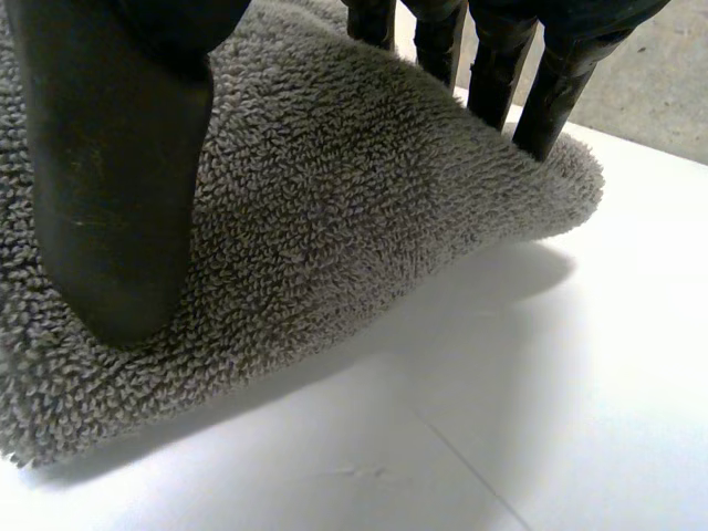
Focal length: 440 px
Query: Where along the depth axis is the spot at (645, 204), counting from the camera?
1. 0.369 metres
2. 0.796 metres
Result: 1
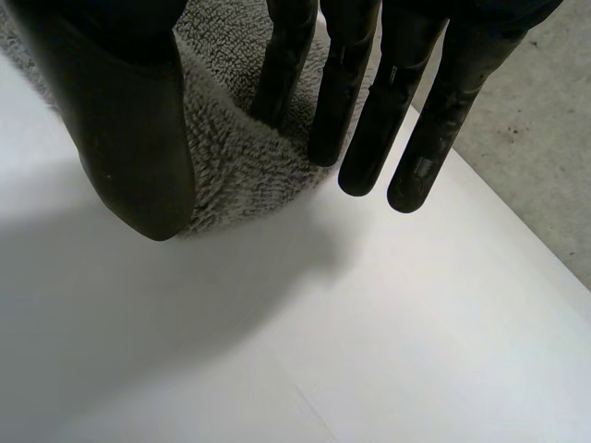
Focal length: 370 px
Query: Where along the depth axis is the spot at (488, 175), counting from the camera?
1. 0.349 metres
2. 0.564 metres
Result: 2
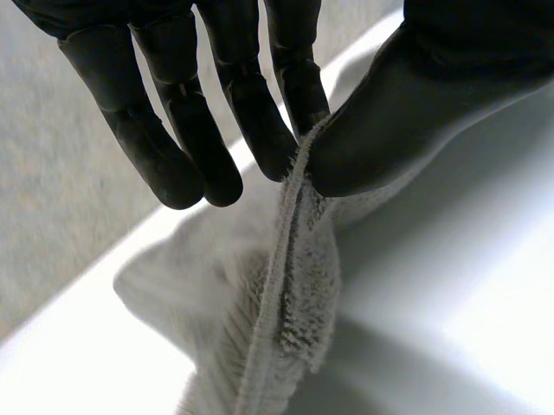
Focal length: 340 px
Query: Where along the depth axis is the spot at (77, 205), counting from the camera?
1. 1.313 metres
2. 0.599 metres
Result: 2
